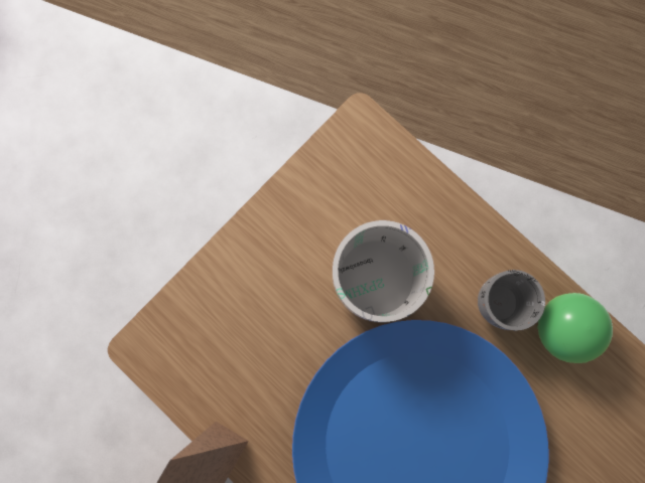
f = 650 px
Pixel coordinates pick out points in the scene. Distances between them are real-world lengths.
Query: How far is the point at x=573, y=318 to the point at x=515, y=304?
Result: approximately 70 millimetres
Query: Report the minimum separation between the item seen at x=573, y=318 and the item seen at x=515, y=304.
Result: approximately 8 millimetres
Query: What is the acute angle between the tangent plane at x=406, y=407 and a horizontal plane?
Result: approximately 0°
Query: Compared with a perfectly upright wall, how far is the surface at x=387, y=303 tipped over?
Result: approximately 90°
